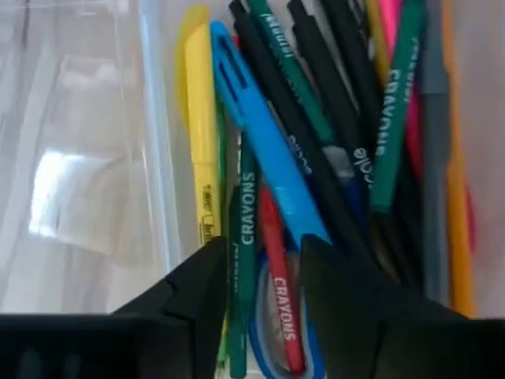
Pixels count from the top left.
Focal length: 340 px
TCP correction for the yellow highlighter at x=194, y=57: left 27 mm, up 60 mm
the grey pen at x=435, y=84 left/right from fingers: right 62 mm
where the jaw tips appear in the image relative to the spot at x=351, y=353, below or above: above
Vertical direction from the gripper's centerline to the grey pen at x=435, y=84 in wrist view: up
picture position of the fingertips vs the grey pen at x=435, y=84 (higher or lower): lower
